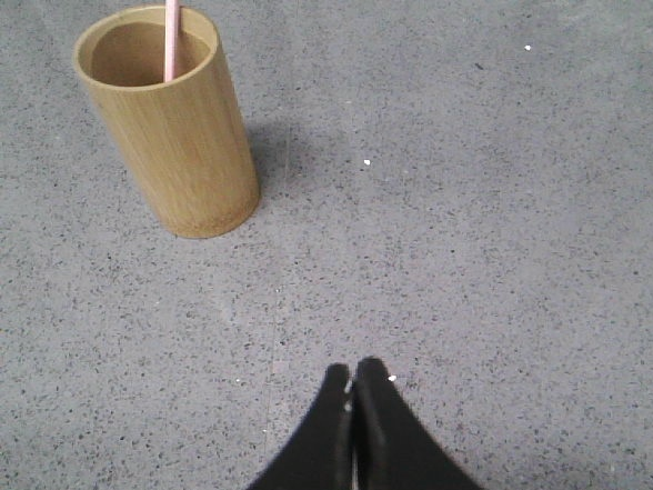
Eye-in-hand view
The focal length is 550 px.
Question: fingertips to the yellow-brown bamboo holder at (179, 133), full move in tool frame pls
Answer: left 102 millimetres; up 26 millimetres; forward 215 millimetres

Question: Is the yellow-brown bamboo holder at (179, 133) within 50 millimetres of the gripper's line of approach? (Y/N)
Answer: N

